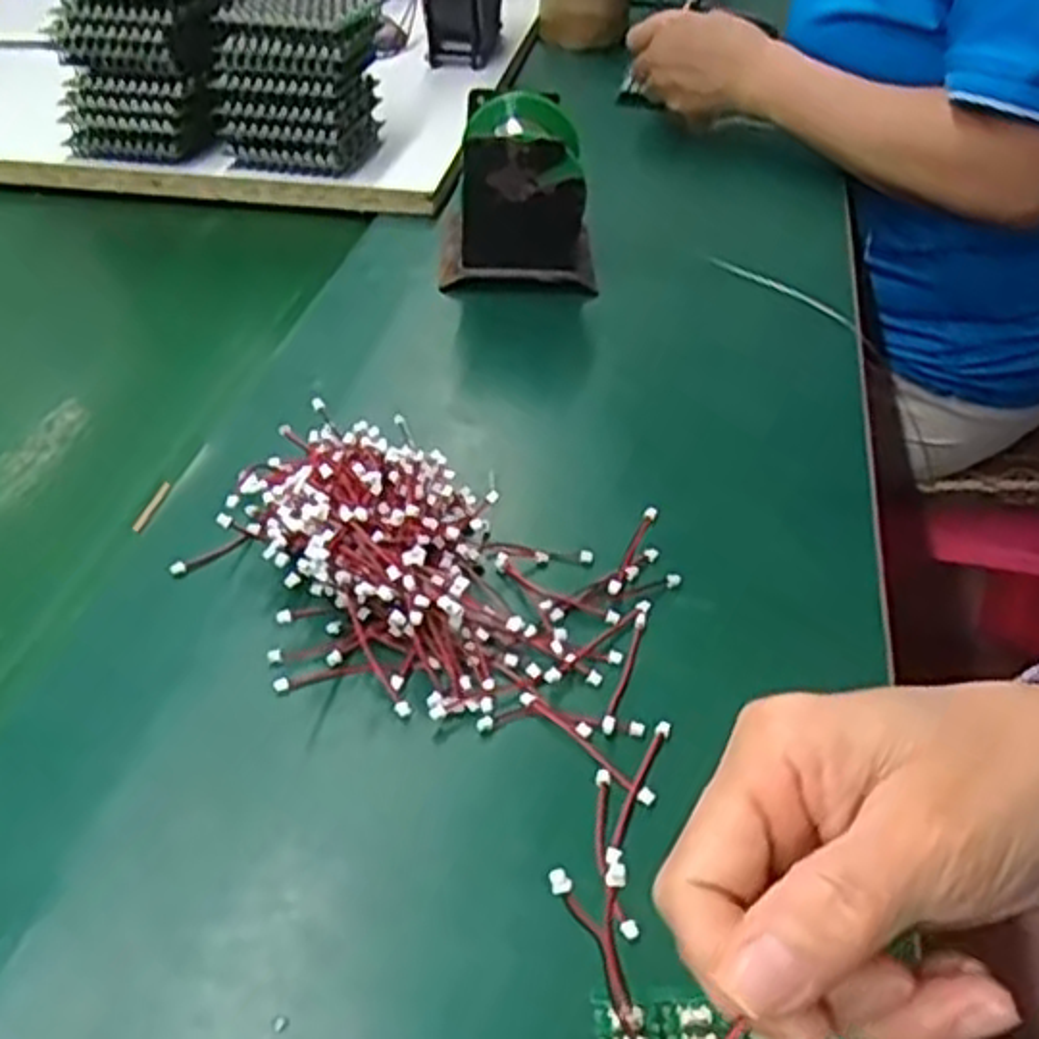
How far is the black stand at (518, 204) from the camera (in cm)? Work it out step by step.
Edge pixels: (517, 88), (517, 283)
Physical span ≈ 11.4 cm
Apparent span = 283 − 88 = 195 px
Focal length ≈ 1080 px
Distance from the camera = focal length × physical span / apparent span = 1080 × 11.4 / 195 = 63.1 cm
